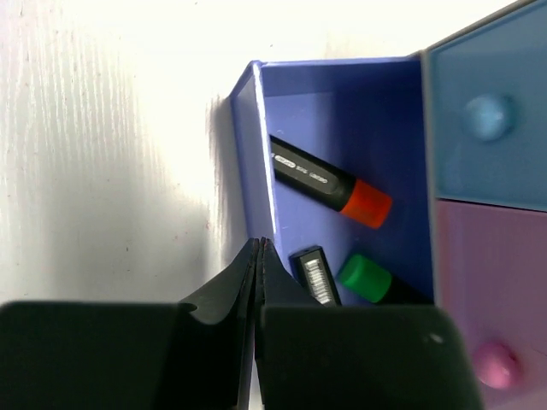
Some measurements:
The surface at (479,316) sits 0.16 m from the camera.
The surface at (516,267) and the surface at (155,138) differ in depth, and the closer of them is the surface at (516,267).
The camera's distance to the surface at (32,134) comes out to 0.19 m.
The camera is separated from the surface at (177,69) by 0.21 m.
